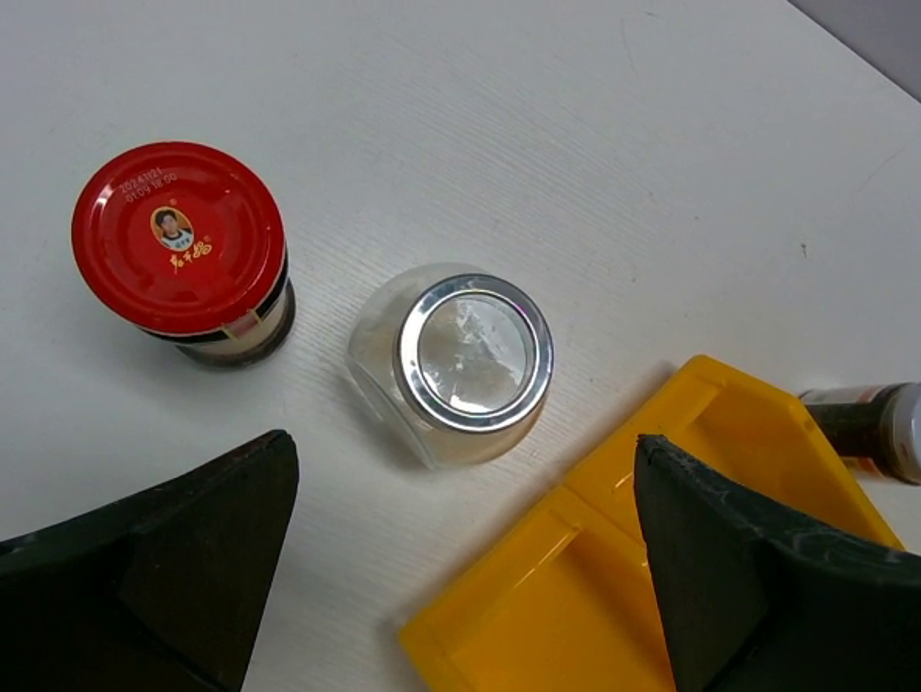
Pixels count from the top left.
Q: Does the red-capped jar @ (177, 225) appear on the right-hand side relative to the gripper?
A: no
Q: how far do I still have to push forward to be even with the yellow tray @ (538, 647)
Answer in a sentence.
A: The along-axis distance from the fingertips to the yellow tray @ (538, 647) works out to 2.1 cm.
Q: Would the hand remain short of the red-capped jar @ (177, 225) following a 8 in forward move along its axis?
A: no
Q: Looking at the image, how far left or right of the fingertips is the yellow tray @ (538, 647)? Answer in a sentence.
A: Relative to the jaws, the side-to-side position of the yellow tray @ (538, 647) is 3.7 cm right.
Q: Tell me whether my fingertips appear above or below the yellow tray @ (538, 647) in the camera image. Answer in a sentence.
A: In the camera image, the fingertips are above the yellow tray @ (538, 647).
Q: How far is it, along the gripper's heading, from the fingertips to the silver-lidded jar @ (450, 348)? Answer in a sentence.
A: In the gripper's forward direction, the gap from the tips to the silver-lidded jar @ (450, 348) measures 9.0 cm.
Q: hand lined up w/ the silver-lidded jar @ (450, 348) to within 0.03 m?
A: no
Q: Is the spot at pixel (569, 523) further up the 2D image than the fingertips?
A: No.
